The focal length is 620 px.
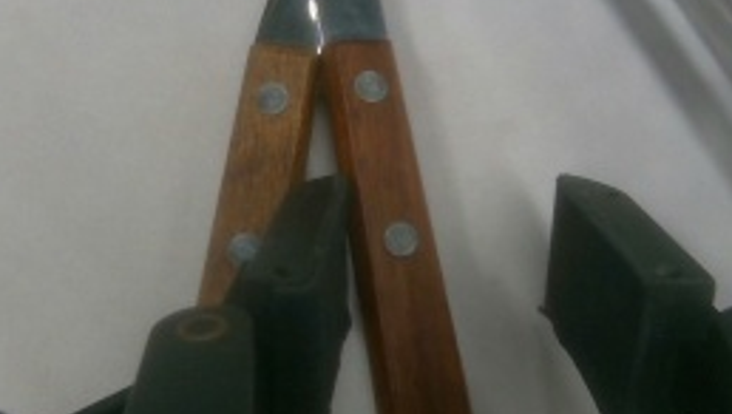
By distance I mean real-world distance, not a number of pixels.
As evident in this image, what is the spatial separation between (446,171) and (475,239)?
0.01 metres

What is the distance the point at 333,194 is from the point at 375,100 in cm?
2.1

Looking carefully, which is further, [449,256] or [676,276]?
[449,256]

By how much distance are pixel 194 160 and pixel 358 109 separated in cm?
3.9

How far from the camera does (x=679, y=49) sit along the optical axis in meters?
0.12

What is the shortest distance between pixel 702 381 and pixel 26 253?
0.379ft

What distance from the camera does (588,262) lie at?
0.260 feet

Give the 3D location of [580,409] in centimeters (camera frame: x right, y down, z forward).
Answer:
(3.8, 3.6, 10.9)

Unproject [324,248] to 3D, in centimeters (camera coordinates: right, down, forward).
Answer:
(-0.5, 0.5, 7.6)

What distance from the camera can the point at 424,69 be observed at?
0.399ft

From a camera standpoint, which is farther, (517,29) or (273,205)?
(517,29)

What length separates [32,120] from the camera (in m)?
0.12

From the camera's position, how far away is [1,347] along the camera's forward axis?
11.8 centimetres

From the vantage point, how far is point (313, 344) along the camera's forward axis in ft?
0.23

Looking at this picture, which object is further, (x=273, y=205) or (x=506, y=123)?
(x=506, y=123)

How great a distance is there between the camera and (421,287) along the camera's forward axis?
0.286ft

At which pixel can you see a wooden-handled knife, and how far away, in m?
(384,194), 0.090 m

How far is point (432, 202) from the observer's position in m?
0.12
